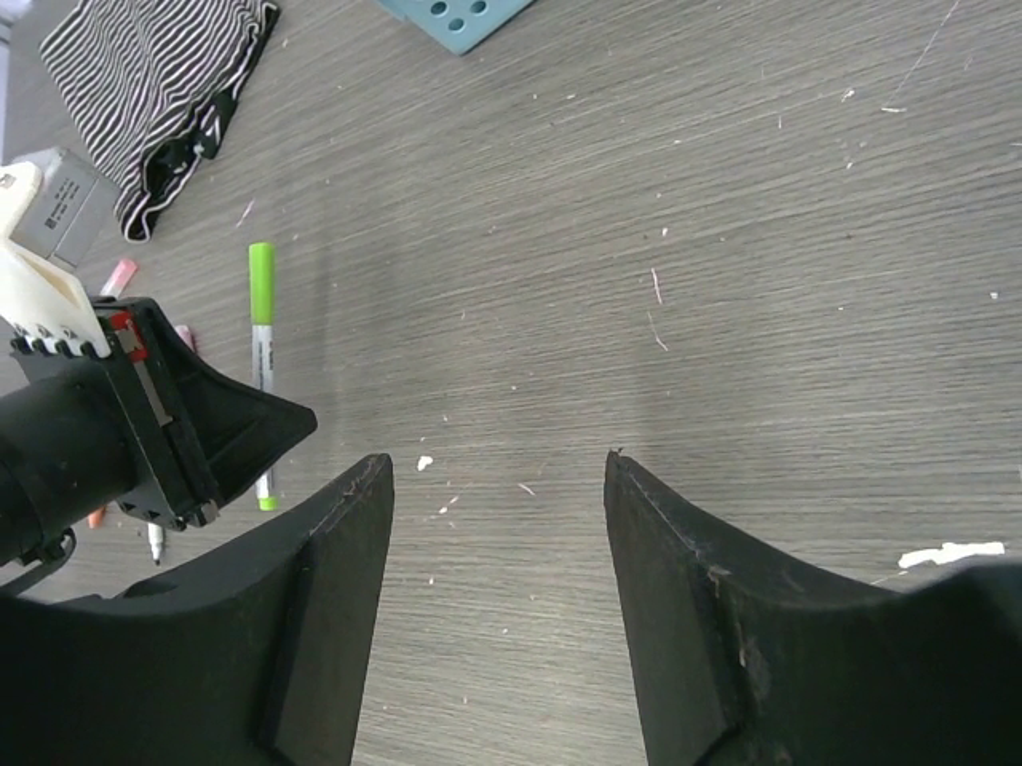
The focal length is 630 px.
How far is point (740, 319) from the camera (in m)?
0.261
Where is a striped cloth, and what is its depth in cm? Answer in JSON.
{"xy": [150, 72], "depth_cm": 50.6}
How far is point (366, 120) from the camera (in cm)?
38.8
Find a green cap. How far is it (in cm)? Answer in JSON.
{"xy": [261, 254], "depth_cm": 33.2}
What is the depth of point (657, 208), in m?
0.284
